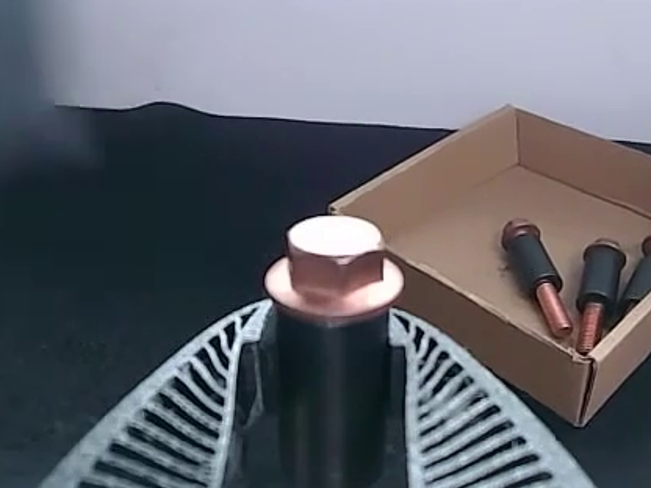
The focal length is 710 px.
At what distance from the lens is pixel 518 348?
0.959 ft

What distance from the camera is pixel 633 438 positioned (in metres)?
0.292

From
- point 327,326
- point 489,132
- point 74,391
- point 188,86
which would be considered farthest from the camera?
point 188,86

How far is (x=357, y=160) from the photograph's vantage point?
502mm

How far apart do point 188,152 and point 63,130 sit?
117 millimetres

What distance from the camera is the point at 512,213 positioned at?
419mm

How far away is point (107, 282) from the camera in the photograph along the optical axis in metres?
0.423

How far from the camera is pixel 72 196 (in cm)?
50.3

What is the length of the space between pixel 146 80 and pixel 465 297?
0.358m

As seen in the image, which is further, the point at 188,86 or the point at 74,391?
the point at 188,86

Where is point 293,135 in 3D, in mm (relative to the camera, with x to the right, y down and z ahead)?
(-24, -83, 538)

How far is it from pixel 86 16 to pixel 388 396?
497 mm

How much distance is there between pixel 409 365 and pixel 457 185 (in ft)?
1.076

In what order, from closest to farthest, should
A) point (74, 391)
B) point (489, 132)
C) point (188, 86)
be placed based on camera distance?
point (74, 391), point (489, 132), point (188, 86)

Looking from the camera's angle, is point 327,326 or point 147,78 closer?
point 327,326

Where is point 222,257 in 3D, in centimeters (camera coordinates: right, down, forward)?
(-6.2, 0.8, 43.4)

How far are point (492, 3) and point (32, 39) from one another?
358 millimetres

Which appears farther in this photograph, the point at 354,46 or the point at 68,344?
the point at 354,46

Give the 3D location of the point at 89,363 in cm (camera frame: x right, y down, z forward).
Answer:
(-12.0, 6.1, 37.1)

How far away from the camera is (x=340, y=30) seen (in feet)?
1.595

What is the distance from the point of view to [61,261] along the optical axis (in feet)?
1.448

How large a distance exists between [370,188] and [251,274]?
88 millimetres

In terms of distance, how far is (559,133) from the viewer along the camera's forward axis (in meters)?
0.421
